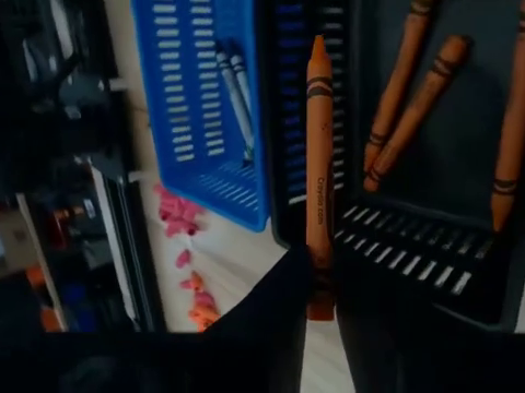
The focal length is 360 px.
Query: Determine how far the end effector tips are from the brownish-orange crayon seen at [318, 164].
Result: It measures 3 cm.
